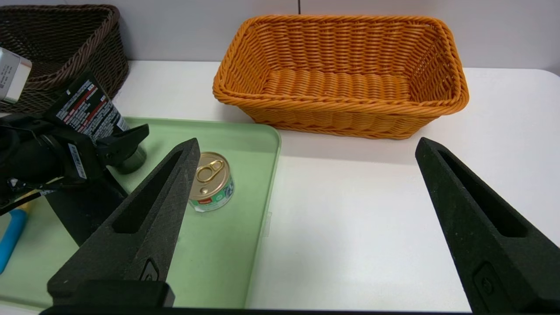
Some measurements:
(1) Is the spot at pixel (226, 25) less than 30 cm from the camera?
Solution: no
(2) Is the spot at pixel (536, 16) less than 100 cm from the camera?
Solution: yes
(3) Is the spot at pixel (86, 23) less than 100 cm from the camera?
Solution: yes
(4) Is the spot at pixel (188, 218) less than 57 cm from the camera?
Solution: yes
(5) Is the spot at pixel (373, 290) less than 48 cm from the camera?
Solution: yes
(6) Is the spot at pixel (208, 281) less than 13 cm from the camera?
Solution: no
